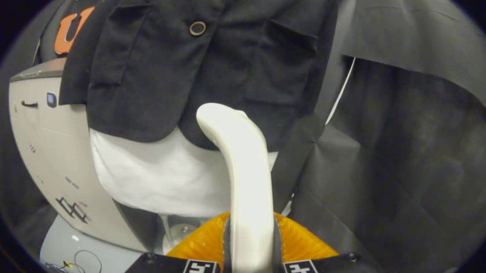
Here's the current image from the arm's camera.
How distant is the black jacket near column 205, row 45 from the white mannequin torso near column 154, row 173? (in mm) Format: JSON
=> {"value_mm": 240}
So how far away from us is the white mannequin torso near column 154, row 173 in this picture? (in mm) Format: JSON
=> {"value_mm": 271}
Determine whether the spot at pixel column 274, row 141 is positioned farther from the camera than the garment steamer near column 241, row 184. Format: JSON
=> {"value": true}
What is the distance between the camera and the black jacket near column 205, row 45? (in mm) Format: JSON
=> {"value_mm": 214}
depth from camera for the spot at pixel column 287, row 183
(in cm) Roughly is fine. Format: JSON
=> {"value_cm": 98}
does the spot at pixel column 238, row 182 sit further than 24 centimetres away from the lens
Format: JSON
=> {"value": false}
